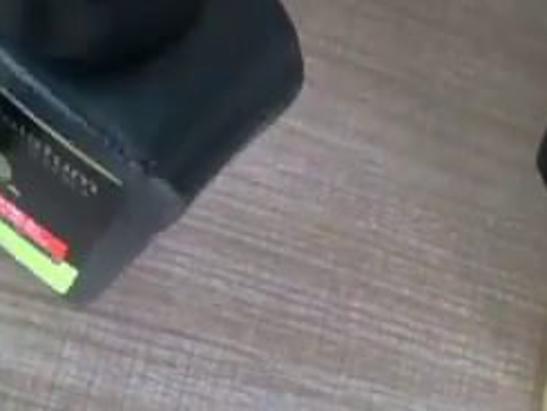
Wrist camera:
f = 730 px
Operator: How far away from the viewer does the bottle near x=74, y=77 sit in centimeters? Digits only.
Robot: 8.2
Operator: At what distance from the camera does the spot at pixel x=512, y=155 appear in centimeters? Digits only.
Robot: 21.5
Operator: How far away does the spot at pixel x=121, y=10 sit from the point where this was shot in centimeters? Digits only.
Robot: 7.0
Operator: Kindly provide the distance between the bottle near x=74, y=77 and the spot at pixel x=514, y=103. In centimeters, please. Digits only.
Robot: 16.5
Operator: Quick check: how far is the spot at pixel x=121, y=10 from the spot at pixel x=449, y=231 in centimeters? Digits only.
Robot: 15.2
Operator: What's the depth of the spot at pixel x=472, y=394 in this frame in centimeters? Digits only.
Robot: 19.9
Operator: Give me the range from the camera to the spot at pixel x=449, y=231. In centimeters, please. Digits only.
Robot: 20.6
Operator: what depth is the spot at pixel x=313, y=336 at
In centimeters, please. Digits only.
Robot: 19.0
